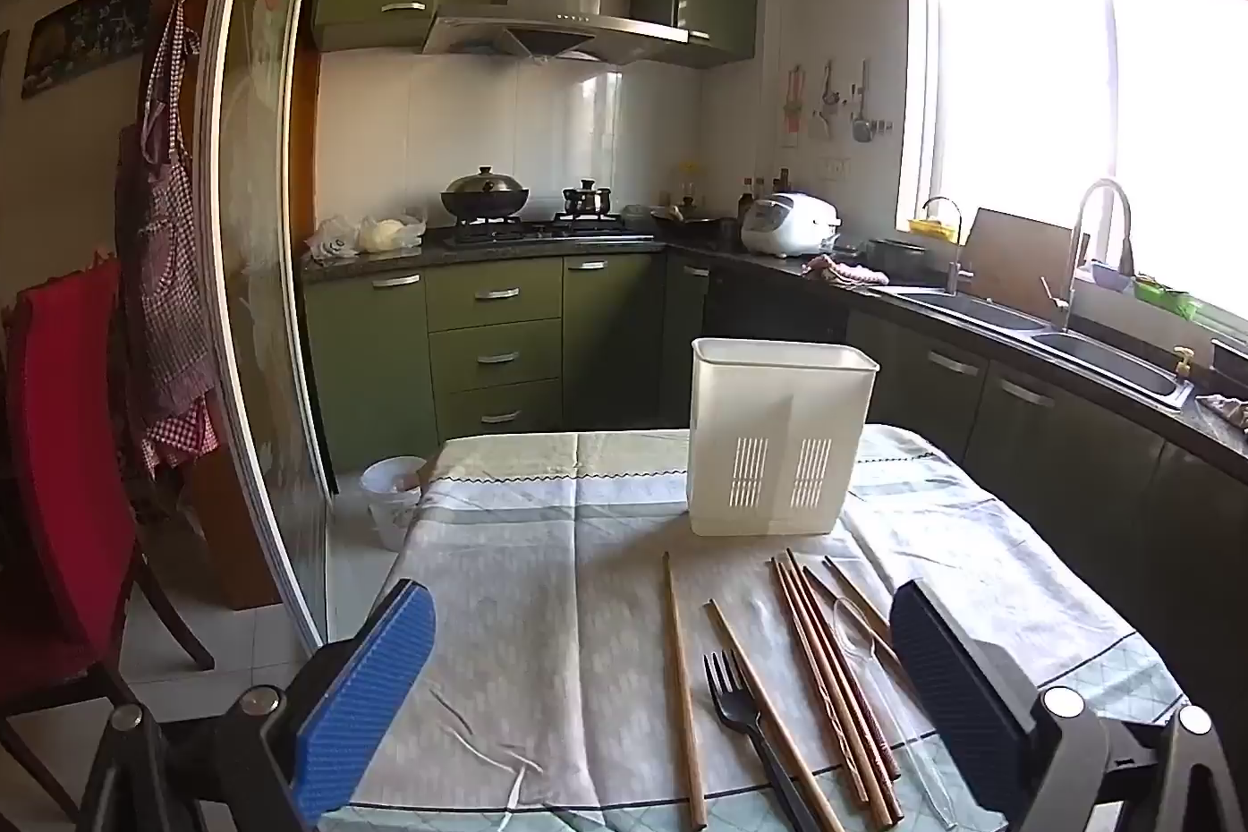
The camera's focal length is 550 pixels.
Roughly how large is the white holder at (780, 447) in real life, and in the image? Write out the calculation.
Real size ≈ 16.7 cm
Edges: (777, 535), (786, 341)
Size in the image = √((786 − 777)² + (535 − 341)²) = 194 px
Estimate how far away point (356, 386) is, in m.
1.588
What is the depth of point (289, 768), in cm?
5.4
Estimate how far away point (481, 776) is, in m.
0.244
